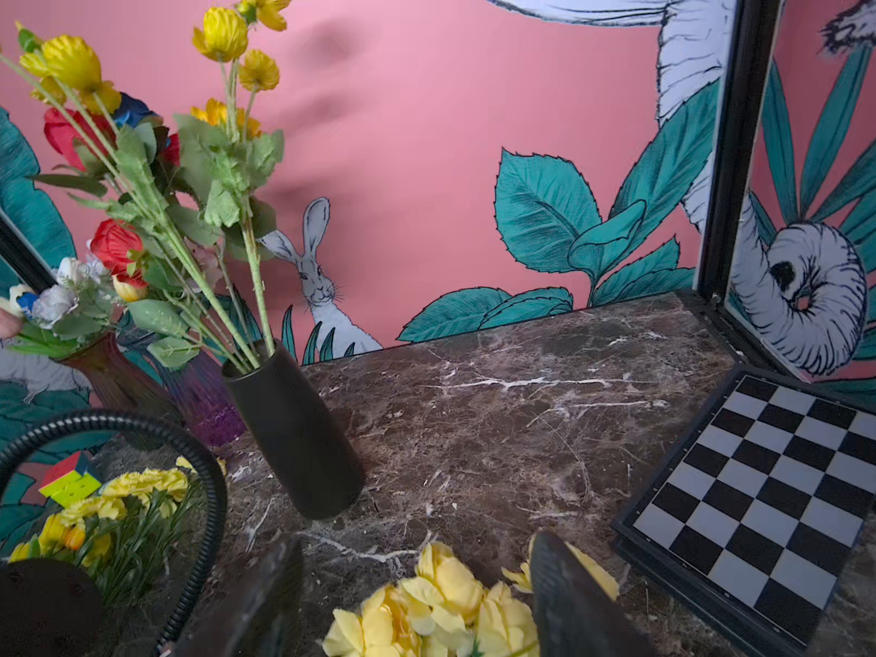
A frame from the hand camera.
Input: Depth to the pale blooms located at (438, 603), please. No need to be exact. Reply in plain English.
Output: The camera is 0.26 metres from the pale blooms located at (438, 603).
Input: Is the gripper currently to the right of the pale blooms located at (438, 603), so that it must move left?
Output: No.
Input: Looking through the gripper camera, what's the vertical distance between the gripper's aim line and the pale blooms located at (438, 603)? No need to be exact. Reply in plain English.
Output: You need 0.18 metres down.
